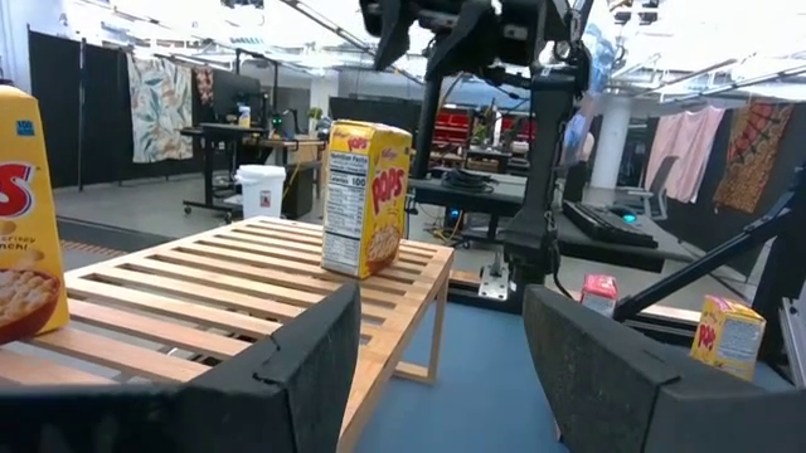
What move in the gripper's own frame would carry the fingertips to the yellow box at pixel [370, 146]?
Left by 3.9 centimeters, up by 0.8 centimeters, forward by 22.3 centimeters.
